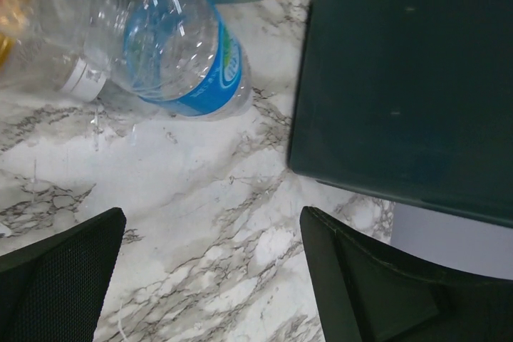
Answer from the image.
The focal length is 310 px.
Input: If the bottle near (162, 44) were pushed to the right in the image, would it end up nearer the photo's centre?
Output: yes
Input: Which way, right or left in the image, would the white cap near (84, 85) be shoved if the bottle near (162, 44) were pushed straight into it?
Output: left
